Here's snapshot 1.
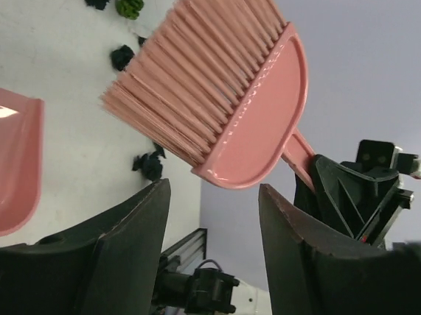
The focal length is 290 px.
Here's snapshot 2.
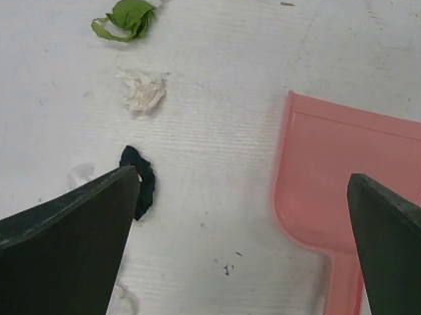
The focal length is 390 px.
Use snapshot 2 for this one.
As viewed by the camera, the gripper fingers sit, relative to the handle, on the left.
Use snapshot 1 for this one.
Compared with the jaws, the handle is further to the right in the image.
